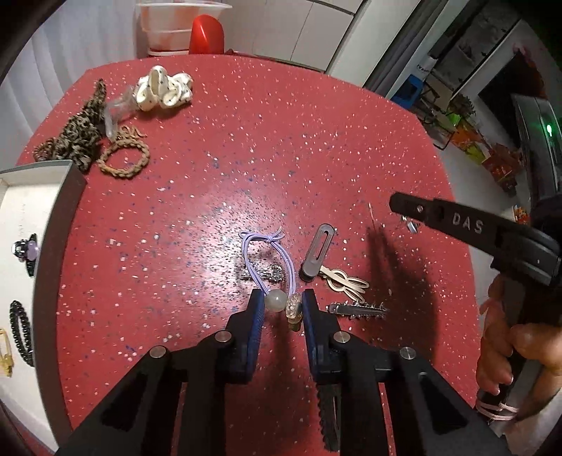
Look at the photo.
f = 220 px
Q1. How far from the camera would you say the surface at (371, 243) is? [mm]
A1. about 208mm

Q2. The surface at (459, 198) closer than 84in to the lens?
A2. yes

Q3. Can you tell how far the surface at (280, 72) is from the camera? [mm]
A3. about 289mm

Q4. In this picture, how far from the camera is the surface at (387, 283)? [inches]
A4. about 7.8in

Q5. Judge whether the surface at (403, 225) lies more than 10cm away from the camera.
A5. yes

